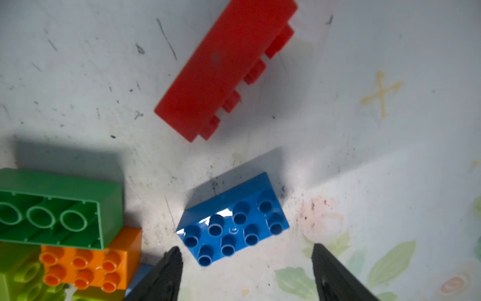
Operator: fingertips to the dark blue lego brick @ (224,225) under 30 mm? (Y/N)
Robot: Y
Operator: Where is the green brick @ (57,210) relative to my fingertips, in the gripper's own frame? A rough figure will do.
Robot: 0.10 m to the left, 0.02 m up, 0.01 m forward
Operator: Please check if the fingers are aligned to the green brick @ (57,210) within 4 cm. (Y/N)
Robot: N
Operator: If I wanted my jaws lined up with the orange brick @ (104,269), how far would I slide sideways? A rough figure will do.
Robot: 0.08 m to the left
